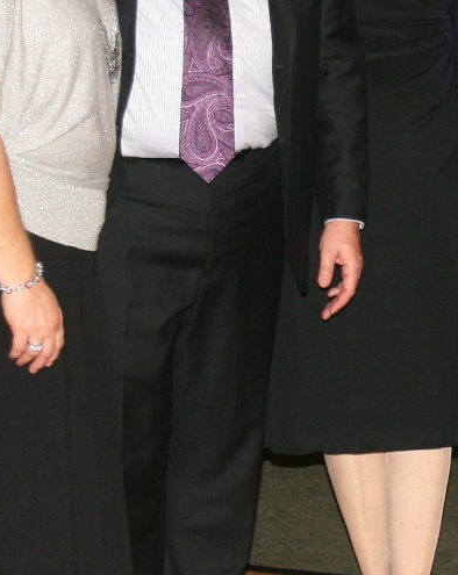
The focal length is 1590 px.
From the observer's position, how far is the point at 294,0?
270 centimetres

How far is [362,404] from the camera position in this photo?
3.04 m

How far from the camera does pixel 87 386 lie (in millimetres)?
2523

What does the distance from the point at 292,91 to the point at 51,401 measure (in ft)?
2.25

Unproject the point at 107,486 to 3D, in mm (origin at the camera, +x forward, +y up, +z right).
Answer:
(2562, -315, -192)

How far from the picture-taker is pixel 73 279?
250 centimetres

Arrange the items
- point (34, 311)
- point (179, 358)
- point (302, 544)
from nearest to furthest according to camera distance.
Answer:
point (34, 311), point (179, 358), point (302, 544)

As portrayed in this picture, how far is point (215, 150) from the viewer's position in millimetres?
2645

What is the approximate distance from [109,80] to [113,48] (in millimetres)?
59

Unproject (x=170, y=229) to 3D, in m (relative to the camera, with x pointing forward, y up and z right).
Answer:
(2.66, 0.10, -0.10)

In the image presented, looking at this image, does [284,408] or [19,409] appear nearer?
[19,409]

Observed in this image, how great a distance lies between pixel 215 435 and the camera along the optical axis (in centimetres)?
289

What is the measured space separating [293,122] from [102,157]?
41cm

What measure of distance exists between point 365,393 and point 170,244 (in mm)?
589

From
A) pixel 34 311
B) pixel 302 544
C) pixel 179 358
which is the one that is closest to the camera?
pixel 34 311

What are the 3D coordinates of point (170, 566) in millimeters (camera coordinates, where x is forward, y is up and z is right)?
(2948, -509, -106)

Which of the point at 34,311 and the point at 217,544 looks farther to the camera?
the point at 217,544

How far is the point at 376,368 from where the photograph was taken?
9.98 ft

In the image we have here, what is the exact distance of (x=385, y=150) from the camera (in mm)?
2931

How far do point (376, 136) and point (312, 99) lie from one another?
190mm

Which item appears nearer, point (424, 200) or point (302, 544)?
point (424, 200)

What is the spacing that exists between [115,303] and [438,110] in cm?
73

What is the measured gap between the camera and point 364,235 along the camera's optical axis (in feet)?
9.80
